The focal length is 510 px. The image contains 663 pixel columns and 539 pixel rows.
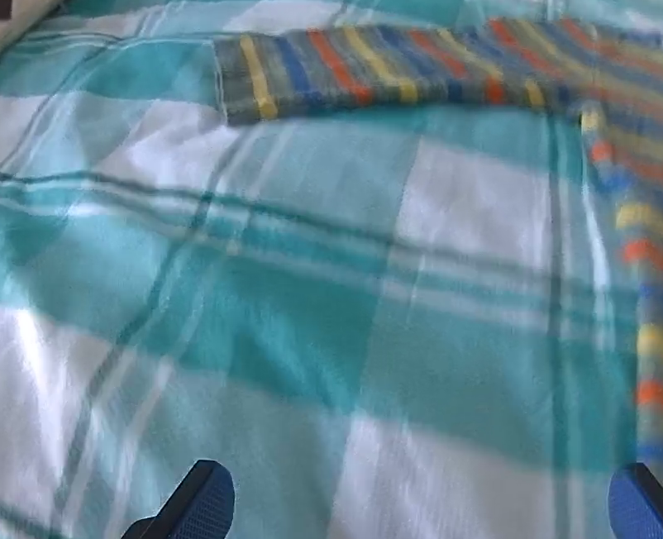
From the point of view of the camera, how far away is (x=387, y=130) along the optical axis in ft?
0.91

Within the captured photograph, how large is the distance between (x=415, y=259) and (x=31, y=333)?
0.547 ft

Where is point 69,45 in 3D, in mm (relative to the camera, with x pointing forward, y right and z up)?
(368, -232, 195)

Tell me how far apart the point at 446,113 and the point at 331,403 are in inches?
7.75

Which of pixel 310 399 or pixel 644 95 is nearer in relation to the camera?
pixel 310 399

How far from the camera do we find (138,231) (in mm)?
225

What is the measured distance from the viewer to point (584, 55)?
0.36 meters

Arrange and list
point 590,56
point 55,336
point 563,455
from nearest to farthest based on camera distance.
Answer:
point 563,455 < point 55,336 < point 590,56

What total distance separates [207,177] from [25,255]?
0.10 meters

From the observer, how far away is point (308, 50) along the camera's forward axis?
33.0 cm

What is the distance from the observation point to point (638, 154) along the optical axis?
0.27 meters

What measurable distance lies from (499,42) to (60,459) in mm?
392

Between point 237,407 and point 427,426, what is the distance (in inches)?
2.58

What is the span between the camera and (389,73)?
1.026ft

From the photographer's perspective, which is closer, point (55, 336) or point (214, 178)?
point (55, 336)

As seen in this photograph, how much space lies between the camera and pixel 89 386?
0.545 feet

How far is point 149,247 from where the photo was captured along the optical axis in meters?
0.22

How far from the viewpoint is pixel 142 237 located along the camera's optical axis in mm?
222

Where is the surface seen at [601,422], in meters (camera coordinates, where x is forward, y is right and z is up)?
(0.168, 0.102, -0.057)

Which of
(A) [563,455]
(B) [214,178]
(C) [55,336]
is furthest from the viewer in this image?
(B) [214,178]

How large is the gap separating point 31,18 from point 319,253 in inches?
16.58

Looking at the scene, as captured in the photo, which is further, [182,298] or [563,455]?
[182,298]

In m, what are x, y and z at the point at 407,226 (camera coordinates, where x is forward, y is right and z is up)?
(0.232, 0.034, 0.020)
